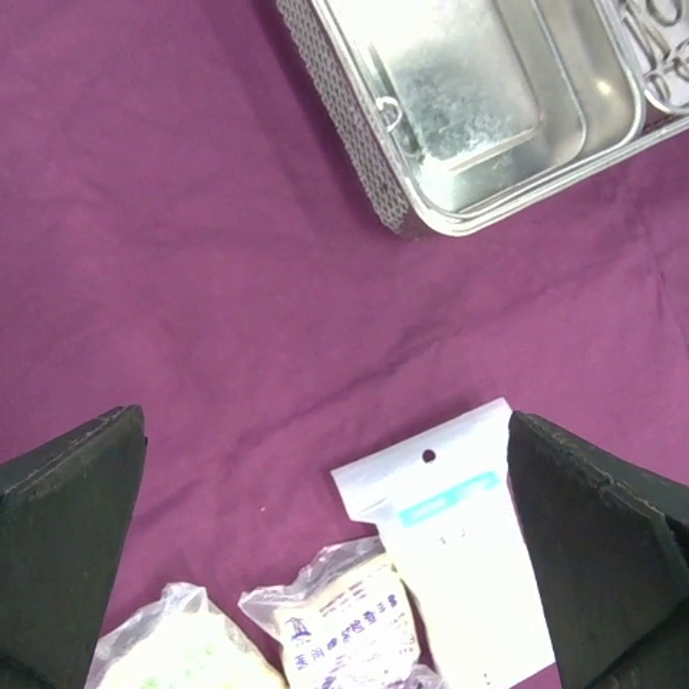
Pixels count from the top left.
Query: How far is the tray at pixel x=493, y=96 from the end effector fingertips?
1. 97 cm
2. 31 cm
3. 172 cm
4. 55 cm
Result: 2. 31 cm
Query: how much further does the gripper need to advance to be level with the purple cloth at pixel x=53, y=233
1. 18 cm
2. 29 cm
3. 11 cm
Result: 1. 18 cm
Query: which way to nudge the arm for the purple cloth, left or right
1. left
2. right
Result: 1. left
